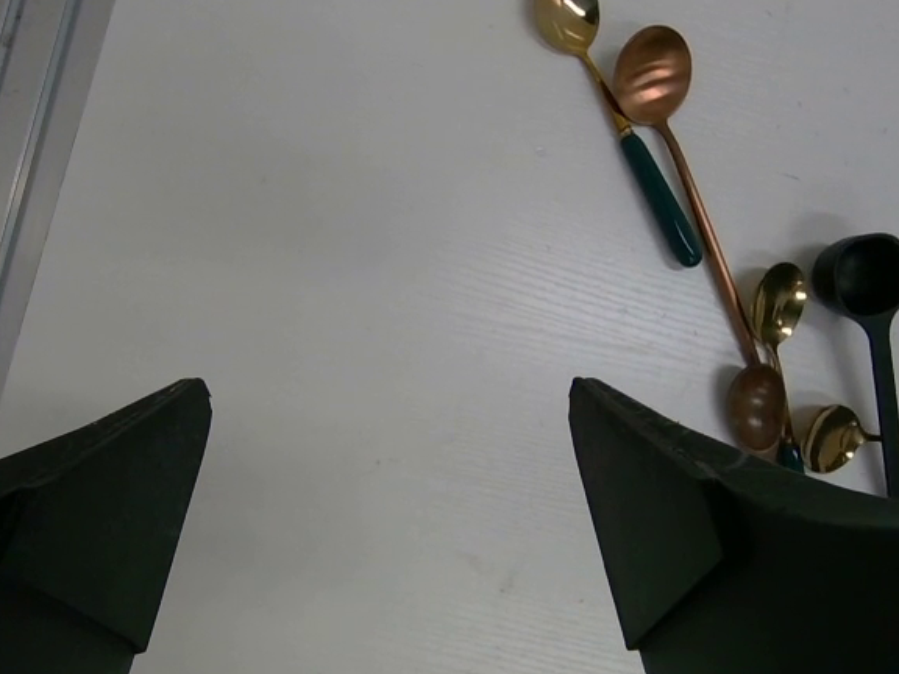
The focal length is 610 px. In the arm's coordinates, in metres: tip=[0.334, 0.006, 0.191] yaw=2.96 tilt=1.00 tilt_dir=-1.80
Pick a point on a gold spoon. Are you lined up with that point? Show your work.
Gold spoon: at (565, 0)
Spot straight below the gripper: (370, 392)
Gap right in the picture ≈ 0.106 m
Gap up in the picture ≈ 0.212 m
Picture right, in the arm's axes = (cos(yaw), sin(yaw)) = (cos(2.96), sin(2.96)) = (-0.984, 0.181)
Picture up, in the arm's axes = (-sin(yaw), cos(yaw)) = (-0.181, -0.984)
Move = gap right × picture right + gap up × picture up = 0.106 × (-0.984, 0.181) + 0.212 × (-0.181, -0.984) = (-0.143, -0.189) m
Target = tip + move = (0.334, 0.006) + (-0.143, -0.189) = (0.191, -0.183) m
Distance to move = √((-0.143)² + (-0.189)²) = 0.237 m
Lined up (within 0.02 m)? 0.237 ≥ 0.02, so no
